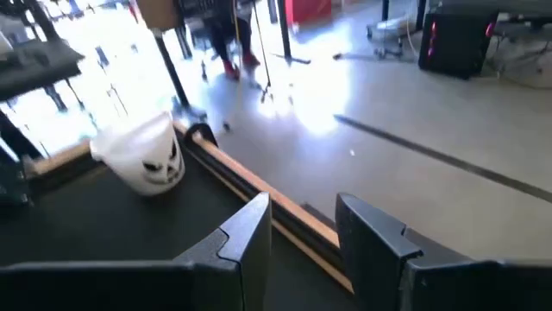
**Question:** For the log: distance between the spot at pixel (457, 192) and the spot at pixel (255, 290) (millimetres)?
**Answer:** Measured in 3D, the distance from the spot at pixel (457, 192) to the spot at pixel (255, 290) is 1732mm.

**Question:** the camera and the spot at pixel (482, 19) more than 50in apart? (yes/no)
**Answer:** yes

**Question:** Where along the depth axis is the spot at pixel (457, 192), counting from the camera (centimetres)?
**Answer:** The spot at pixel (457, 192) lies at roughly 150.4cm from the camera.

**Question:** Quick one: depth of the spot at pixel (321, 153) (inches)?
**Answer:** In camera coordinates, the spot at pixel (321, 153) has a depth of 75.8in.

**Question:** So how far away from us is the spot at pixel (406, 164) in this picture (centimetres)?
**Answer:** The spot at pixel (406, 164) has a depth from the camera of 172.3cm.

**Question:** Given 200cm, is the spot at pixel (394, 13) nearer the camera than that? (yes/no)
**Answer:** no

